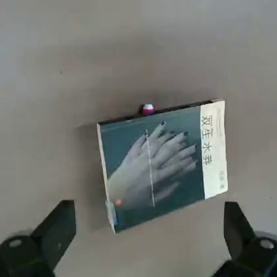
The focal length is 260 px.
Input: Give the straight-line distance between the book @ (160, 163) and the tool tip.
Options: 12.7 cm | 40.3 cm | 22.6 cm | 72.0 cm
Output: 22.6 cm
